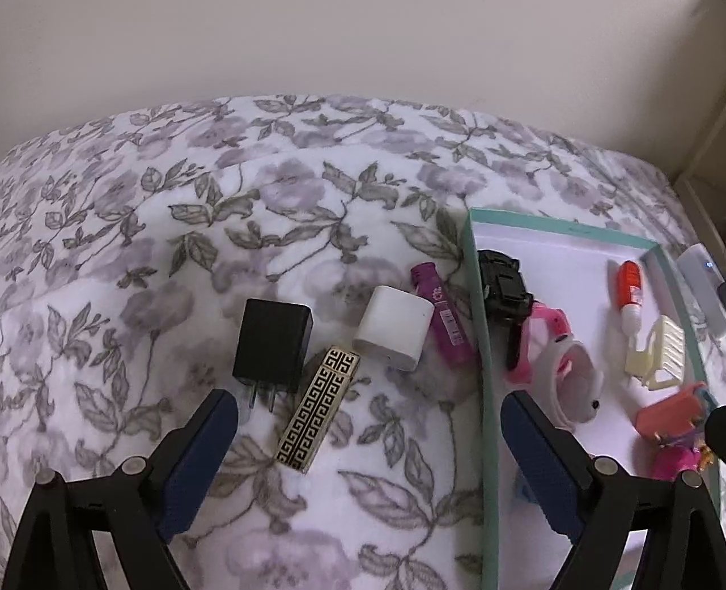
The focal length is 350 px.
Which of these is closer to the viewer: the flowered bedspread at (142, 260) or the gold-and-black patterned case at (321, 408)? The gold-and-black patterned case
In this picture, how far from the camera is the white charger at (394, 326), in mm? 213mm
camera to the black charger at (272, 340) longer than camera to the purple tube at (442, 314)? No
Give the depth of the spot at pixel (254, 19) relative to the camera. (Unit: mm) 317mm
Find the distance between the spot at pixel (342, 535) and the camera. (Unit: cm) 16.7cm
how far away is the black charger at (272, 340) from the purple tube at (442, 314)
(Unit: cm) 11.3cm
